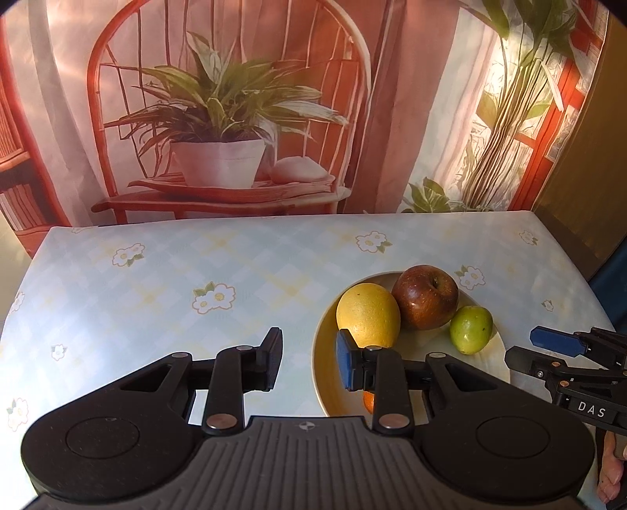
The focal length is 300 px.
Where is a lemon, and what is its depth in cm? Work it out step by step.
Position in the image: (367, 315)
Edge pixels: (335, 315), (399, 315)
Size in the image = 399 - 335 = 64 px
Actual size ≈ 5.2 cm
Depth = focal length × actual size / size in the image = 300 × 5.2 / 64 = 24.4 cm
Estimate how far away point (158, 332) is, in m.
0.24
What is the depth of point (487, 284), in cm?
31.1
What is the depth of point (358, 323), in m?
0.22
